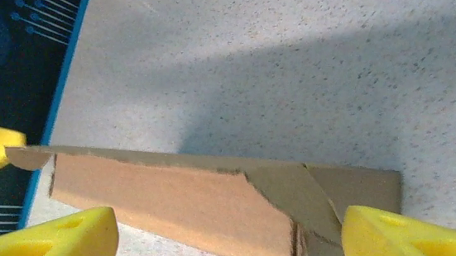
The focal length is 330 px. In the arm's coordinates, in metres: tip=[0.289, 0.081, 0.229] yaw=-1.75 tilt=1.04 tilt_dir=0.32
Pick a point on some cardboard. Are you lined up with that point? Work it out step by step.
Cardboard: pixel (268, 215)
Spot straight below the gripper: (409, 230)
Gap right in the image ≈ -0.028 m
Gap up in the image ≈ 0.006 m
Image right, in the arm's axes = (cos(yaw), sin(yaw)) = (cos(-1.75), sin(-1.75)) = (-0.178, -0.984)
Image up, in the arm's axes = (-sin(yaw), cos(yaw)) = (0.984, -0.178)
Move = gap right × image right + gap up × image up = -0.028 × (-0.178, -0.984) + 0.006 × (0.984, -0.178) = (0.011, 0.026) m
Target = tip + move = (0.289, 0.081) + (0.011, 0.026) = (0.300, 0.107) m
Length of the move = √(0.011² + 0.026²) = 0.028 m
Lined up (within 0.02 m)? 0.028 ≥ 0.02, so no
